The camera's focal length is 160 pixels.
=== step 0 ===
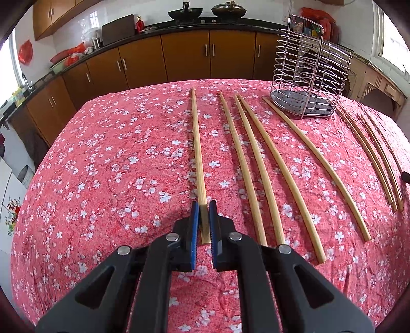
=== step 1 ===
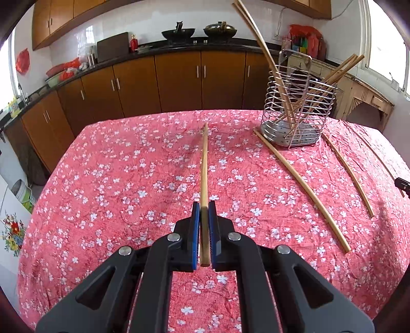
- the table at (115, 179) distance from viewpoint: 206 mm.
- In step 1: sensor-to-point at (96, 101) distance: 1142 mm.
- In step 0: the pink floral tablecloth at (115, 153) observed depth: 175 mm.
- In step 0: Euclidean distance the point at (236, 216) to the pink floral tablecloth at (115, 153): 157 mm.
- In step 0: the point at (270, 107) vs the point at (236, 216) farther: The point at (270, 107).
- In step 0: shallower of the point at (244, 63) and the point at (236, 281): The point at (236, 281).
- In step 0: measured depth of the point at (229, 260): 66 mm.
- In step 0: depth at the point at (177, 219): 123 mm.
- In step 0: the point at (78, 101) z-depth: 1184 mm.
